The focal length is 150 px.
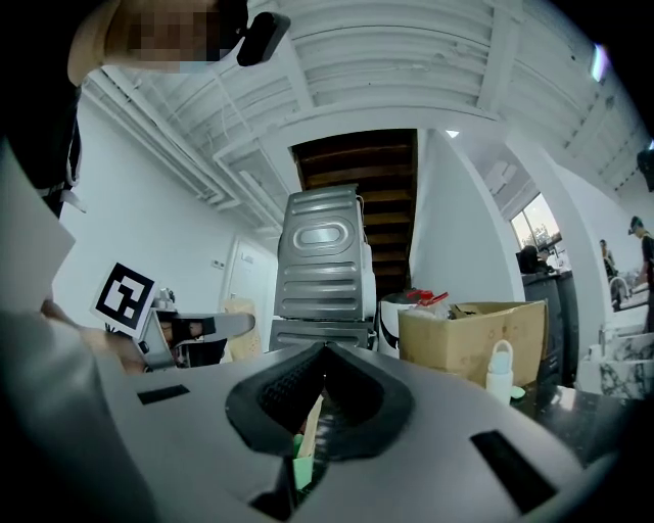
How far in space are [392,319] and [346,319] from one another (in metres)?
0.789

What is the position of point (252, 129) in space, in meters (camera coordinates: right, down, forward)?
(-0.671, -1.229, 1.041)

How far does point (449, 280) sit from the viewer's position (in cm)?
118.9

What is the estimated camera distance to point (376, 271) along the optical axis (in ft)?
7.579

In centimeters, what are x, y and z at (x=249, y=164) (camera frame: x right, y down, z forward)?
(-92.9, -120.6, 154.4)

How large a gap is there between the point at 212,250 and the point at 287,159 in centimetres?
149.2

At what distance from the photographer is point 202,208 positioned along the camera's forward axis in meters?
1.611

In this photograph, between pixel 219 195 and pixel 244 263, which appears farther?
pixel 244 263

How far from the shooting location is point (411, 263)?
7.316 feet

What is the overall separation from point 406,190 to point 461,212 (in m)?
0.796

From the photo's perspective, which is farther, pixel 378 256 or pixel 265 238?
pixel 265 238

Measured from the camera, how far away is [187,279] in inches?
57.01

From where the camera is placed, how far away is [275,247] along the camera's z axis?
3.167m

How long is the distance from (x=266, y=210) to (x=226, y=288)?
48.85 inches

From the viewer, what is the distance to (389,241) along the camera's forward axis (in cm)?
193.3

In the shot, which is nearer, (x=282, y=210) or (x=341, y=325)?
(x=341, y=325)

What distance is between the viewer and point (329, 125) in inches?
41.10
